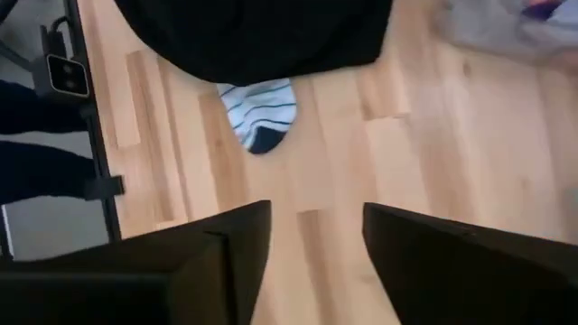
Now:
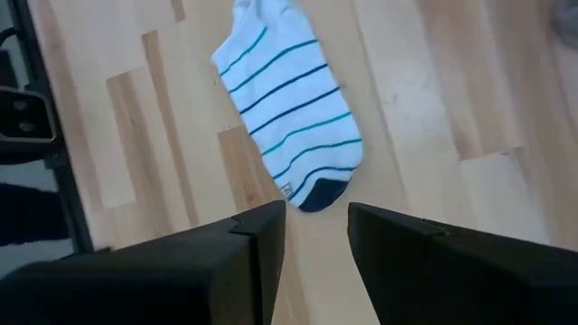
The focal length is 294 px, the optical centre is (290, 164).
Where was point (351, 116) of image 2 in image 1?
[290, 86]
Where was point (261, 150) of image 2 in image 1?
[227, 109]
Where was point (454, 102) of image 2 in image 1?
[363, 78]
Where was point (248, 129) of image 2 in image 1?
[220, 93]
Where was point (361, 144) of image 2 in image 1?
[295, 106]
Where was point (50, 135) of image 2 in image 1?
[85, 92]
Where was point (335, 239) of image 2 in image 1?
[274, 175]
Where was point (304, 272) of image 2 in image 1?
[252, 198]
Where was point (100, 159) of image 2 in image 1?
[118, 112]
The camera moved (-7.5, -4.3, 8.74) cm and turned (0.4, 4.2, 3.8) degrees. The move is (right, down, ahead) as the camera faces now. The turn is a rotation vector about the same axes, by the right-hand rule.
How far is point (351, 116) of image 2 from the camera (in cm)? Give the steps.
Same point in image 1: (290, 86)
Lens distortion: small
Without the rotation = (290, 86) rotated by (-0.4, -4.2, -3.8) degrees = (263, 89)
Disparity in x = 263 − 351 = -88 px
Pixels from centre = 263 − 290 = -27 px
Depth = (focal length × move right − pixels from centre × move ahead) / disparity = (294 × (-7.5) − (-27) × 8.74) / (-88) = (-2205 − (-235.98)) / (-88) = -1969.02 / (-88) = 22.4 cm
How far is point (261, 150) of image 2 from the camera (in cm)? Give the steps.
Same point in image 1: (227, 109)
Lens distortion: small
Without the rotation = (227, 109) rotated by (-0.4, -4.2, -3.8) degrees = (201, 115)
Disparity in x = 201 − 261 = -60 px
Pixels from centre = 201 − 290 = -89 px
Depth = (focal length × move right − pixels from centre × move ahead) / disparity = (294 × (-7.5) − (-89) × 8.74) / (-60) = (-2205 − (-777.86)) / (-60) = -1427.14 / (-60) = 23.8 cm
